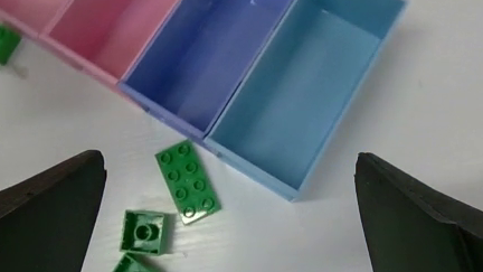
Prompt: Let's figure out how wide the dark green lego located at (193, 195) is.
Response: 32 mm.

Prompt: What distance separates the light blue plastic bin located at (273, 132) from the camera?
Response: 371 mm.

Prompt: How far is the light blue plastic bin located at (273, 132) located from the dark green lego located at (193, 195)?
Response: 83 mm.

Prompt: Give me a length estimate for the dark green lego located at (193, 195).
Response: 62 mm.

